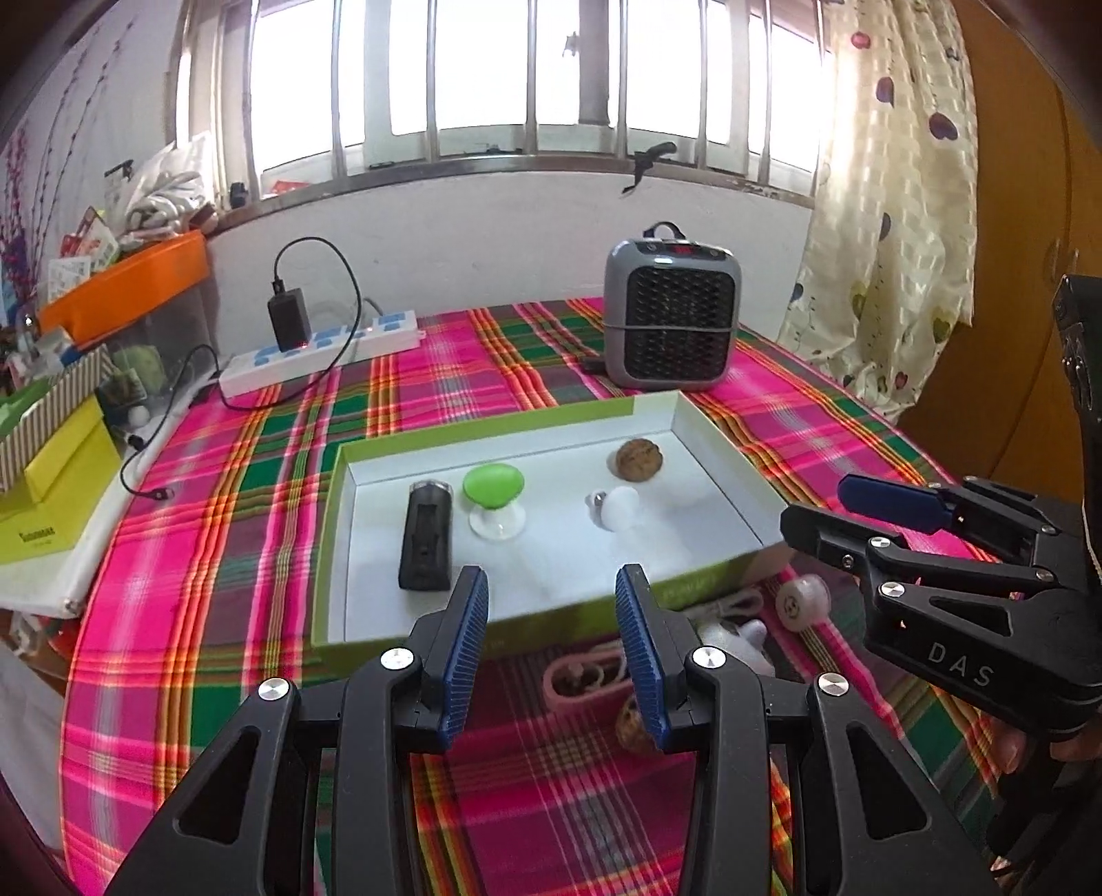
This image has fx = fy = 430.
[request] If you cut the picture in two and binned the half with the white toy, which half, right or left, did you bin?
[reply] right
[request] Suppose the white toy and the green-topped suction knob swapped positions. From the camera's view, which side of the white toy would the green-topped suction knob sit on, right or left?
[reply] right
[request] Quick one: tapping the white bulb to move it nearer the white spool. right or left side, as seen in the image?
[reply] left
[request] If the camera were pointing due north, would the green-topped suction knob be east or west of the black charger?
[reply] east
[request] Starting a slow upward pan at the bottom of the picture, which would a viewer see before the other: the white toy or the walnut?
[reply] the white toy
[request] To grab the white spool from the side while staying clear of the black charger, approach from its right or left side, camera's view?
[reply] right
